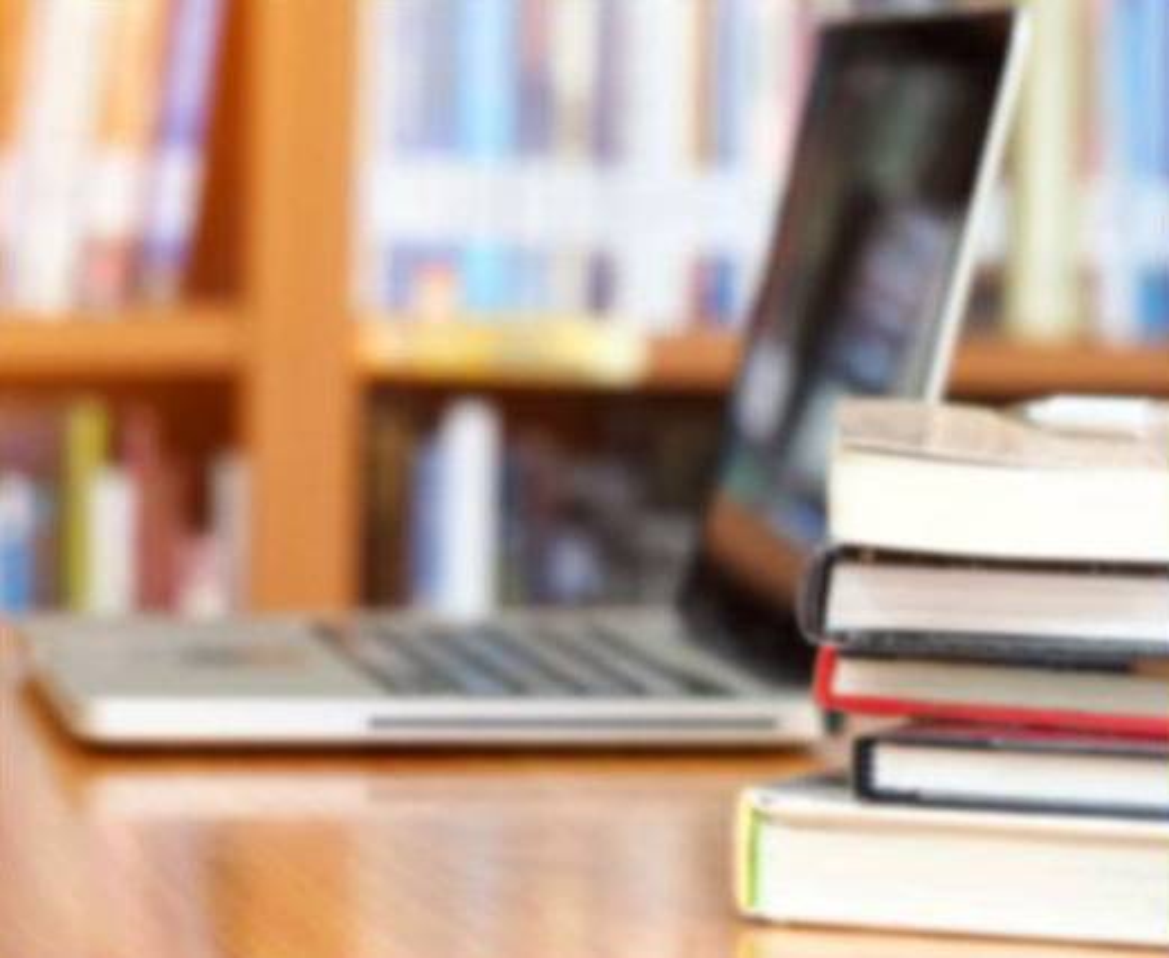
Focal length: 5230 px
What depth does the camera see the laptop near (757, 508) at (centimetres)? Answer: 177
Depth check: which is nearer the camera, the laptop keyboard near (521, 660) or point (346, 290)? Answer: laptop keyboard near (521, 660)
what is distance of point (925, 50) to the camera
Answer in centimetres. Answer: 172
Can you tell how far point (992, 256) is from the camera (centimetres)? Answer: 245
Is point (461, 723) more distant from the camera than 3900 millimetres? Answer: No
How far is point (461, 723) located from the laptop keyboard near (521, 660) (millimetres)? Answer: 98
